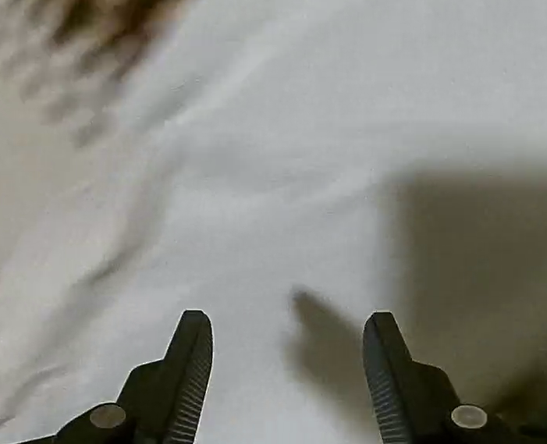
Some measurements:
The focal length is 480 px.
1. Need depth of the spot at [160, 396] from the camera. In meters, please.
0.087m
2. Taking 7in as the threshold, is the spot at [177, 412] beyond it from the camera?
nope
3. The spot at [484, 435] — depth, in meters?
0.069m
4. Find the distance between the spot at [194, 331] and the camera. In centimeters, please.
11.2cm
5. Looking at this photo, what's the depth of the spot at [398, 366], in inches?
3.7in
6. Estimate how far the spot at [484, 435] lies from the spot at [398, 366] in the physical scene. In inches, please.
1.1in
